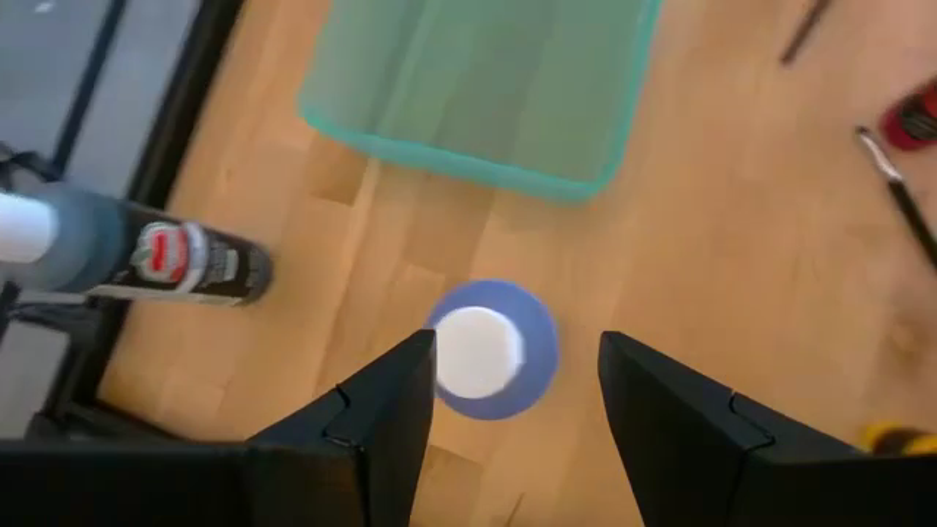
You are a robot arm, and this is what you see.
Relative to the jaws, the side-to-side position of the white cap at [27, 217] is 0.190 metres to the left.
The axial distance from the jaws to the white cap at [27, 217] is 0.088 metres.
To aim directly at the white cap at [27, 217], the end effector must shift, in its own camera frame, up.
